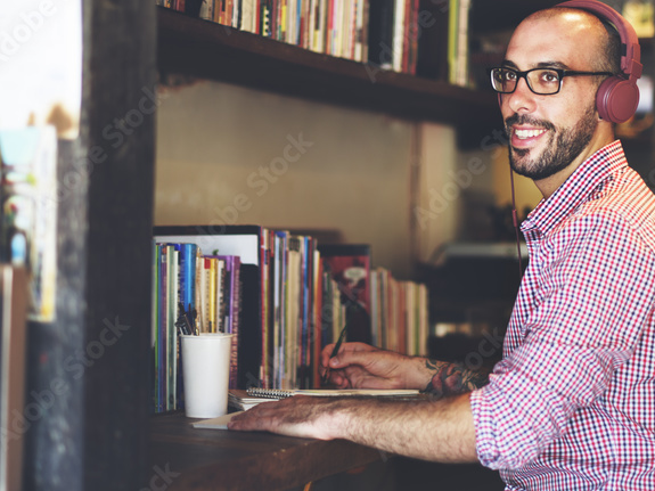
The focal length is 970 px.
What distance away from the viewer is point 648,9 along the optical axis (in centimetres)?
409

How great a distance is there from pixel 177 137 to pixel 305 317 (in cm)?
58

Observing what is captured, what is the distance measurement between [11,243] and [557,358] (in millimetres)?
760

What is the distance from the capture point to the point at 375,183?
10.7ft

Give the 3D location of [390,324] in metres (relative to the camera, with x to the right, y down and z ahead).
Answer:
(0.17, 0.21, 2.57)

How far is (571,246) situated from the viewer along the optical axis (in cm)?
147

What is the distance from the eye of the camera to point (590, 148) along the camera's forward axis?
185 centimetres

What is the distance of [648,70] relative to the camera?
14.0 feet

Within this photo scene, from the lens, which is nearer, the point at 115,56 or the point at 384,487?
the point at 115,56

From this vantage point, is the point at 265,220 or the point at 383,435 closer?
the point at 383,435

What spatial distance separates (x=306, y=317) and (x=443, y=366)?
32cm

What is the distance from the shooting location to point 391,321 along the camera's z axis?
2573mm

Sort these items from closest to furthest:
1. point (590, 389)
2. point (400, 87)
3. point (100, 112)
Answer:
point (100, 112) < point (590, 389) < point (400, 87)

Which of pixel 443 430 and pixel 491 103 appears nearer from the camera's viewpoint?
pixel 443 430

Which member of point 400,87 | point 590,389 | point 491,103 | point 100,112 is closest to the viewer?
point 100,112

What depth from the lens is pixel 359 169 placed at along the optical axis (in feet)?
10.3

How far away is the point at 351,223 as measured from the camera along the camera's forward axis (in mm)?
3123

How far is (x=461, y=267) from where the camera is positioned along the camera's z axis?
10.5ft

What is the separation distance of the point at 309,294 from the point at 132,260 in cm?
103

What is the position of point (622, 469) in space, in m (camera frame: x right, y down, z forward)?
(0.46, 0.35, 1.51)

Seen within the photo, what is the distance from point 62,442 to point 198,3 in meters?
1.06

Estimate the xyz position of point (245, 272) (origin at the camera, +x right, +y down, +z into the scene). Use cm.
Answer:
(-16, 5, 194)

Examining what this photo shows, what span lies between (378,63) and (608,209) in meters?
1.14
